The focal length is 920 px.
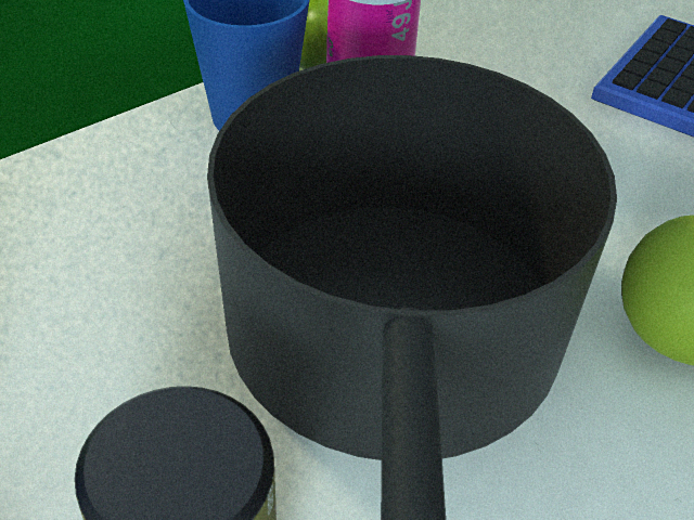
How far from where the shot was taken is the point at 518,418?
1.567 ft

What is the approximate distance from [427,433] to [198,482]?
8.4 cm

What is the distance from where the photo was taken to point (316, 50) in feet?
2.19

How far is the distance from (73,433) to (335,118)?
0.763 feet

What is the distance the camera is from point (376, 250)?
57.0cm

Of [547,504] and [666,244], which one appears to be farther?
[666,244]

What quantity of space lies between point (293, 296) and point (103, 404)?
15.0 centimetres

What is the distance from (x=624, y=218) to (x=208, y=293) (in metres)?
0.27

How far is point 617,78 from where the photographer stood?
692 mm

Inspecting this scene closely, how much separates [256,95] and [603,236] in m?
0.20

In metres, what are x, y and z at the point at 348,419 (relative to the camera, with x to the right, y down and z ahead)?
(0.001, 0.078, 0.447)

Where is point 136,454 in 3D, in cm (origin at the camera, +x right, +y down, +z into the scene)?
(-7.8, 7.2, 33.6)

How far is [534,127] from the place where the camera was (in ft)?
1.69

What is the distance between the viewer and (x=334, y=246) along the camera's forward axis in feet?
1.88

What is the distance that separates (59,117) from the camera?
3.044 ft

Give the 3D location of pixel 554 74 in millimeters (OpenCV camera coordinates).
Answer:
(162, -145, 724)

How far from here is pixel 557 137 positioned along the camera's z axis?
50.2cm

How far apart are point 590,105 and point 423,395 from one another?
0.42 m

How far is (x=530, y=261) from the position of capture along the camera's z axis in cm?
56.1
